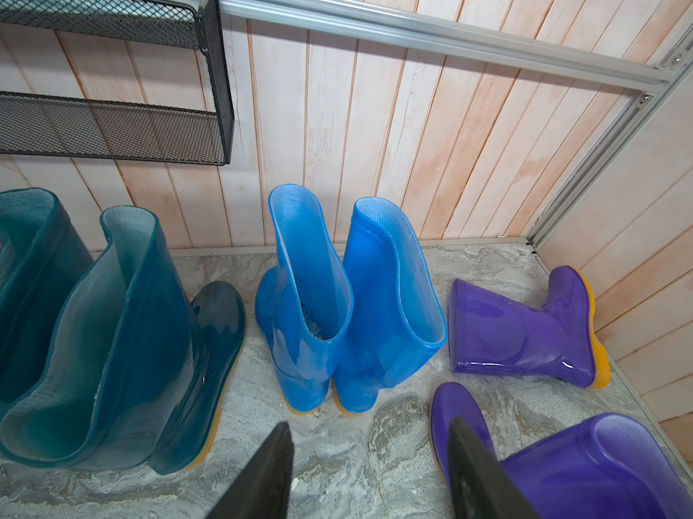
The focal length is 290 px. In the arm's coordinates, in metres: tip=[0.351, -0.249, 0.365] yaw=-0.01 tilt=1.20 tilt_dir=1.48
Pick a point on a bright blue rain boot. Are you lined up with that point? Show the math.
Bright blue rain boot: pixel (301, 328)
Spot straight below the gripper: (314, 512)
Gap right in the picture: about -0.034 m
Gap up in the picture: about 0.086 m
Picture right, in the arm's axes = (cos(yaw), sin(yaw)) = (cos(-0.01), sin(-0.01)) = (1.000, -0.010)
Picture up, in the arm's axes = (-sin(yaw), cos(yaw)) = (0.010, 1.000)
Move = gap right * picture right + gap up * picture up = -0.034 * (1.000, -0.010) + 0.086 * (0.010, 1.000) = (-0.033, 0.086) m
Goal = tip + move = (0.351, -0.249) + (-0.033, 0.086) = (0.318, -0.163) m
Length of the move = sqrt((-0.033)^2 + 0.086^2) = 0.092 m
Lined up (within 0.02 m)? 0.092 >= 0.02, so no
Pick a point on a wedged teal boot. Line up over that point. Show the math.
Wedged teal boot: pixel (122, 402)
Spot straight below the gripper: (314, 512)
Gap right in the picture: about -0.130 m
Gap up in the picture: about 0.034 m
Picture right, in the arm's axes = (cos(yaw), sin(yaw)) = (cos(-0.01), sin(-0.01)) = (1.000, -0.010)
Picture up, in the arm's axes = (-sin(yaw), cos(yaw)) = (0.010, 1.000)
Move = gap right * picture right + gap up * picture up = -0.130 * (1.000, -0.010) + 0.034 * (0.010, 1.000) = (-0.130, 0.035) m
Goal = tip + move = (0.351, -0.249) + (-0.130, 0.035) = (0.221, -0.214) m
Length of the move = sqrt((-0.130)^2 + 0.035^2) = 0.135 m
Lined up already (within 0.02 m)? 0.135 >= 0.02, so no
